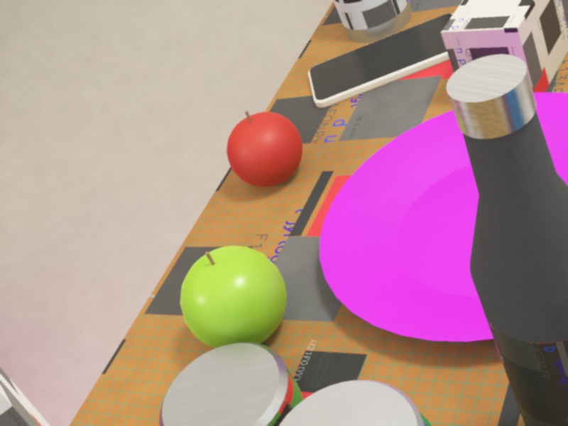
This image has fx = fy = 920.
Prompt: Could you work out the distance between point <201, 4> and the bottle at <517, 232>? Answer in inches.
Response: 125.5 inches.

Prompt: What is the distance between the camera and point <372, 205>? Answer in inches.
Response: 26.6 inches.

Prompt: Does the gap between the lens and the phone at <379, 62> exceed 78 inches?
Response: No.

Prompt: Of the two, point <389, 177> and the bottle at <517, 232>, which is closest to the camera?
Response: The bottle at <517, 232>.

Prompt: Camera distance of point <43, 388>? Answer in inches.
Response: 82.2 inches.

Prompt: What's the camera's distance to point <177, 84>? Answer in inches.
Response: 118.0 inches.

